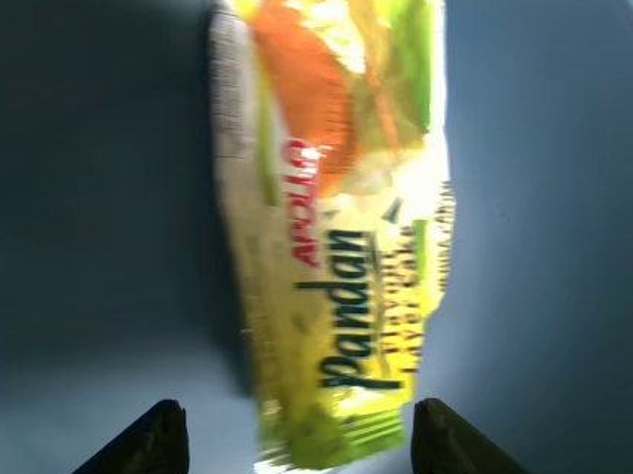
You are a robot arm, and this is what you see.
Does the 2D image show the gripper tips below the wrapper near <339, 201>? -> yes
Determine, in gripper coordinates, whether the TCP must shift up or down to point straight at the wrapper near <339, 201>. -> up
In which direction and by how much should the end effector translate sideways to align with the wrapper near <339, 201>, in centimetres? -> 1.2 centimetres to the right
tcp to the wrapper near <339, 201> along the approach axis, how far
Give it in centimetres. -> 4.2 centimetres
